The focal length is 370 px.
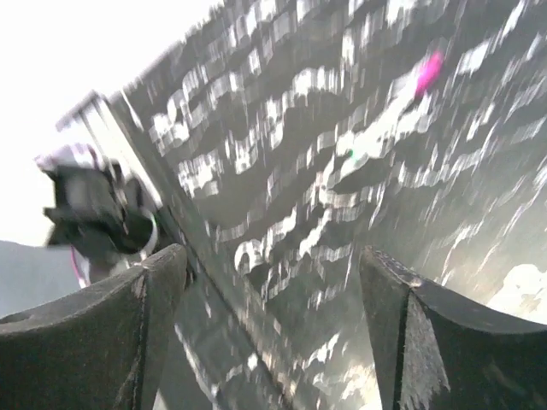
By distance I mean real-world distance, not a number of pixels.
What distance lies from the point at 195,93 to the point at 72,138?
23.5cm

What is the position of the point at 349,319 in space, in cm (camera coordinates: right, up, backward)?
(7.4, -11.1, -35.3)

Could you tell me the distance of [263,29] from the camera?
0.512 metres

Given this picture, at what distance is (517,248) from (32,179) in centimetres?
44.1

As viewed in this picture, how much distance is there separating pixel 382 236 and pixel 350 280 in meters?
0.054

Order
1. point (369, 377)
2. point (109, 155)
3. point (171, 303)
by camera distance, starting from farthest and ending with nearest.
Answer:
1. point (109, 155)
2. point (369, 377)
3. point (171, 303)

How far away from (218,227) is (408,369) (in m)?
0.373

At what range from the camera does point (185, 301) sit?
0.434m

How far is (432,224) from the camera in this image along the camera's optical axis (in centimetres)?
34.7

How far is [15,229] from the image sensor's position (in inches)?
13.43

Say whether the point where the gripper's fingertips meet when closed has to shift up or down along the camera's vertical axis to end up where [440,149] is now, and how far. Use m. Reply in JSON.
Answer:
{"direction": "up", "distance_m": 0.074}

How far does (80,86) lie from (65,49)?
0.063m

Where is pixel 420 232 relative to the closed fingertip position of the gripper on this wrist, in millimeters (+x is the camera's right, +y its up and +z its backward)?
(142, -8, -200)

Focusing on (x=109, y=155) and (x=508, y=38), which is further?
(x=109, y=155)

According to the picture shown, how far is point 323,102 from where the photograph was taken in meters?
0.437

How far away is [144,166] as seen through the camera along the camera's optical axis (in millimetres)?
528

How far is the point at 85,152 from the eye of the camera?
1.934ft

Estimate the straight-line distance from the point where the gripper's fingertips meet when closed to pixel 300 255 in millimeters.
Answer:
248

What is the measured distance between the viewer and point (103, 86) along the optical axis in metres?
0.622

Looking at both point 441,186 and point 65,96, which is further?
point 65,96

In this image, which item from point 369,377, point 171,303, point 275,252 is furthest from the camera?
point 275,252

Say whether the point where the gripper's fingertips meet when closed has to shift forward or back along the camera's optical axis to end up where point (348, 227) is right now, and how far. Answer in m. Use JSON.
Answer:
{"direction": "forward", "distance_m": 0.231}

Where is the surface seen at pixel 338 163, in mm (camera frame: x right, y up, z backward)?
(71, 45, -406)

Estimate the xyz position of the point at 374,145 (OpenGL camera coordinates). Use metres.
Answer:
(0.109, 0.064, -0.394)

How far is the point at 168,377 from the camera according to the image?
41.2cm

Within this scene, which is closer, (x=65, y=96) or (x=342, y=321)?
(x=342, y=321)
